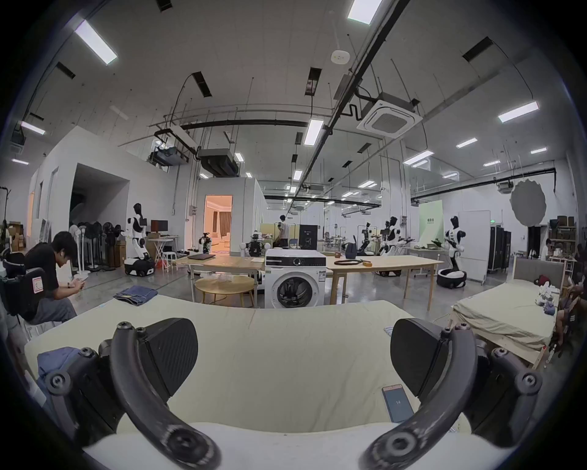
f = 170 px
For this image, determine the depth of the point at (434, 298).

About 232.1 cm

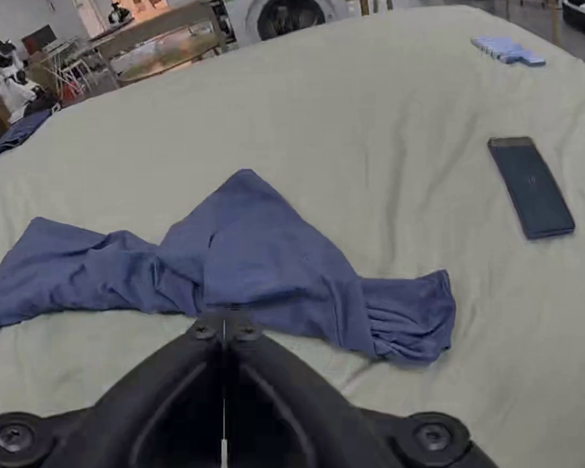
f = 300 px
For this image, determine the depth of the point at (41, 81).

About 296.1 cm

